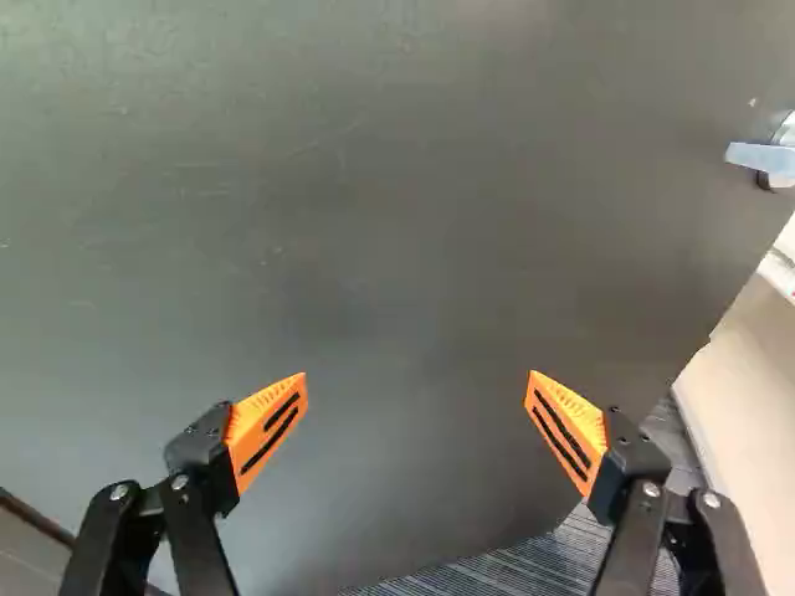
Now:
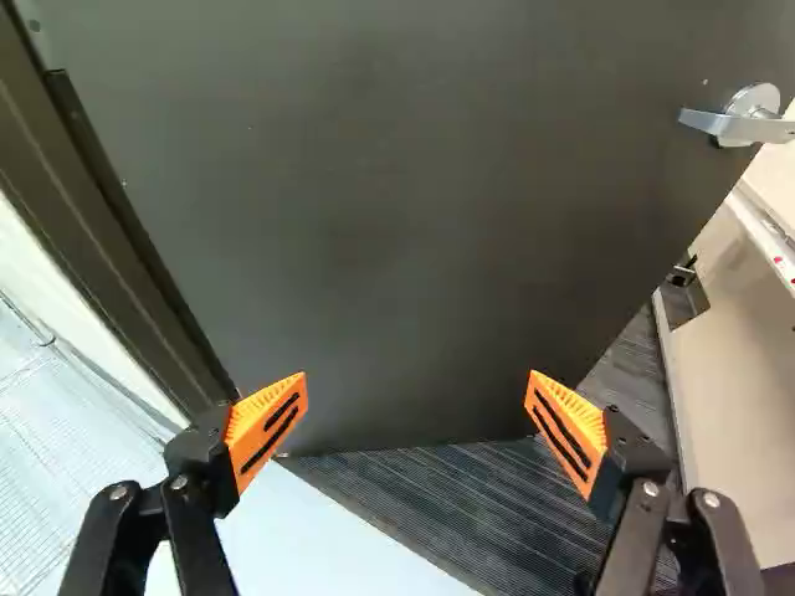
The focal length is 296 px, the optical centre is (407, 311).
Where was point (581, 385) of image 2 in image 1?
hidden
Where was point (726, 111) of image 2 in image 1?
[778, 141]
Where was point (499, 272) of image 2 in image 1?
[485, 382]
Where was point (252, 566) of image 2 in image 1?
out of view
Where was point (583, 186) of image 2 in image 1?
[593, 260]
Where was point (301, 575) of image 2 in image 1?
out of view
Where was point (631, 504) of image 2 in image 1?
on the gripper
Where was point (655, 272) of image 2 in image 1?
[685, 346]
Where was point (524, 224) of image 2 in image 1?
[514, 319]
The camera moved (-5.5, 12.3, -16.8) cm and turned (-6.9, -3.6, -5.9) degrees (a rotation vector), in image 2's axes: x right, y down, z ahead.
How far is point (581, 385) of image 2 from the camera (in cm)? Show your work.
Same point in image 1: hidden, so can't triangulate
Depth ≈ 125.0 cm
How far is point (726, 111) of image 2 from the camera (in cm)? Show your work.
Same point in image 1: (778, 141)
Lens distortion: too large to triangulate
Depth ≈ 38.7 cm
